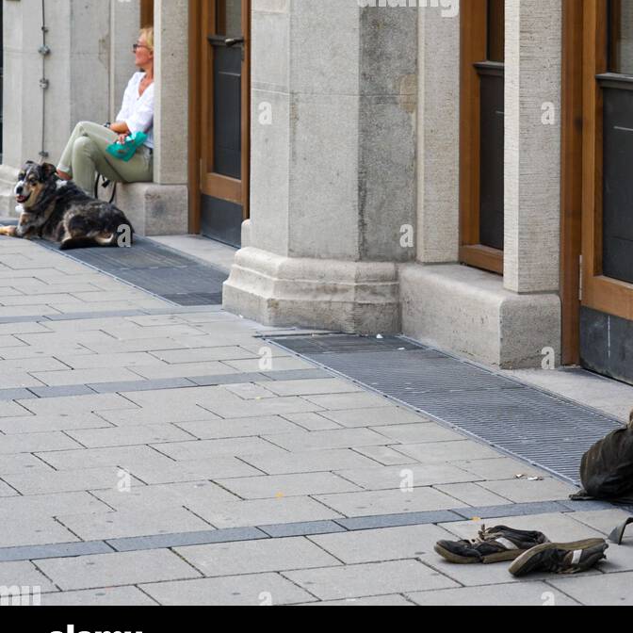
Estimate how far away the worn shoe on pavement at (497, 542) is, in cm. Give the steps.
Endpoints: (436, 553), (546, 538)
Actual span ≈ 33.5 cm
Span in pixels = √((546 − 436)² + (553 − 538)²) = 111 px
Focal length ≈ 3960 px
Depth = focal length × actual span / span in pixels = 3960 × 33.5 / 111 = 1195.1 cm
